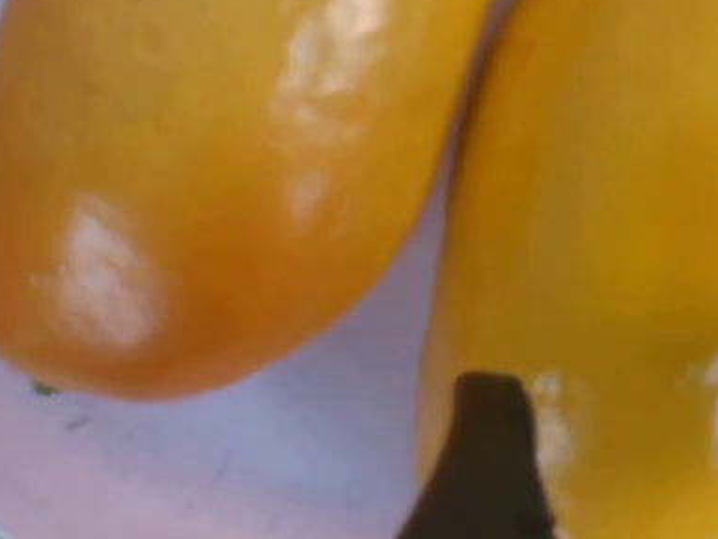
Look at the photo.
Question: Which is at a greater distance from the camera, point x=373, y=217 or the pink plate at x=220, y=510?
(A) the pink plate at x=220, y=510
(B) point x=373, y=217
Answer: (A)

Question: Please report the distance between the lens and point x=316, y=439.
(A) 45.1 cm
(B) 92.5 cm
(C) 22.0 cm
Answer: (C)

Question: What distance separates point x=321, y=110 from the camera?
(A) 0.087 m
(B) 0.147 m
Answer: (B)

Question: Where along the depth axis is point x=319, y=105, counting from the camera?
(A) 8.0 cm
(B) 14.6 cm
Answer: (B)

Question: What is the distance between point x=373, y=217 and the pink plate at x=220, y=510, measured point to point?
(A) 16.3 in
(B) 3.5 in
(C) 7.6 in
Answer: (B)

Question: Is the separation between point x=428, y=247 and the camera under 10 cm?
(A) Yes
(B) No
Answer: (B)

